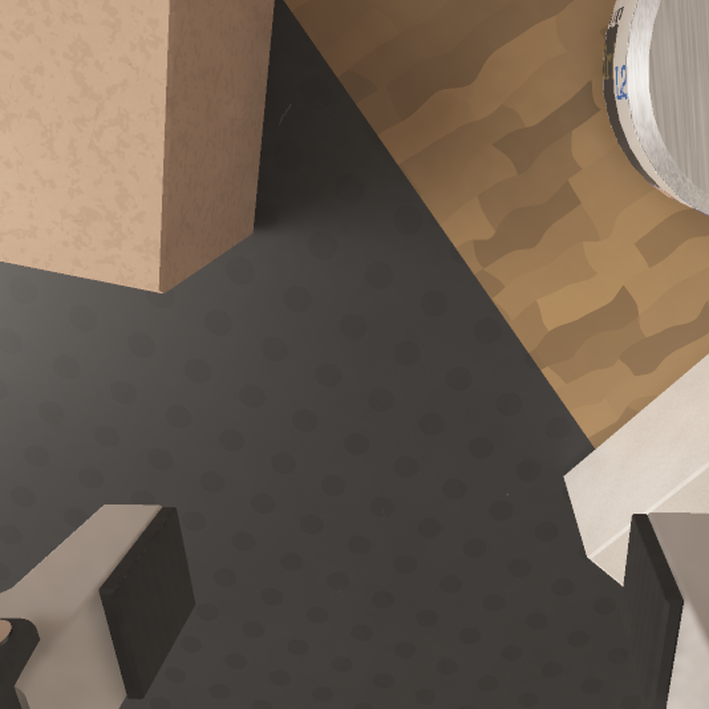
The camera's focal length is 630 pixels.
Operator: For the TCP to reach the spot at (x=275, y=700), what translation is needed in the TCP frame?
Robot: 0.074 m to the left, 0.179 m down, 0.122 m forward
Operator: fingers to the spot at (x=17, y=474) how far
Robot: 0.206 m
